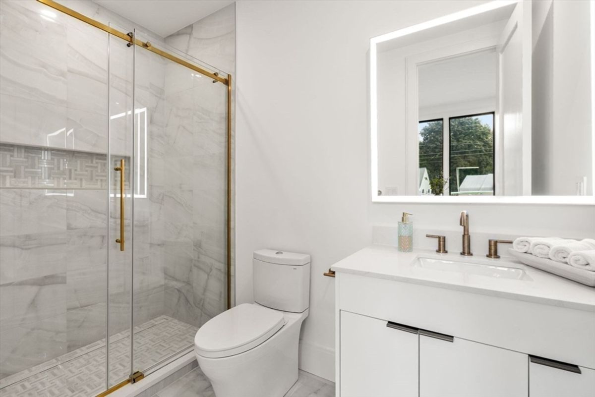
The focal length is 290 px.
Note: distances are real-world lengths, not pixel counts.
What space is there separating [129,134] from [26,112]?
0.71m

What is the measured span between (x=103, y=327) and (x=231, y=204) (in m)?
1.14

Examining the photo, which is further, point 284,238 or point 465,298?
point 284,238

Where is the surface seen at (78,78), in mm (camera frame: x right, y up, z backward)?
(-1483, 811, -1938)

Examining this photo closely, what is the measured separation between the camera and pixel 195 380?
171cm

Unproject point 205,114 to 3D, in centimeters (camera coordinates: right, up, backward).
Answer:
(-65, 60, -203)

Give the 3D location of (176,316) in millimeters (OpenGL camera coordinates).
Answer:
(-830, -808, -1962)

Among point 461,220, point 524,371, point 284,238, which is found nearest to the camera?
point 524,371

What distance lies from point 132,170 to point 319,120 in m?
1.13

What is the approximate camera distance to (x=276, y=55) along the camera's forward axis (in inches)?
75.5

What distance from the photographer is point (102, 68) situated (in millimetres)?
2008

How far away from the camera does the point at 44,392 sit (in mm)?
1575

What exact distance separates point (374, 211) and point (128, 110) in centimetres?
150

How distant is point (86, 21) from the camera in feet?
5.01

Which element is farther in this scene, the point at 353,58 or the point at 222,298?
the point at 222,298

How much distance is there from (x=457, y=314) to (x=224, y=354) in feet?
3.12

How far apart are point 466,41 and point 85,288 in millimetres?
2690

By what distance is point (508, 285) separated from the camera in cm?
88

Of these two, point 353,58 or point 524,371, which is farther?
point 353,58

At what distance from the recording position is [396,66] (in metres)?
1.53

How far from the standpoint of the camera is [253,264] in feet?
6.09

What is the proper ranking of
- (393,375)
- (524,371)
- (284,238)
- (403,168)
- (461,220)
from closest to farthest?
(524,371) < (393,375) < (461,220) < (403,168) < (284,238)

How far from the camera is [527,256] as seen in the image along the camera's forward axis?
1.07 m
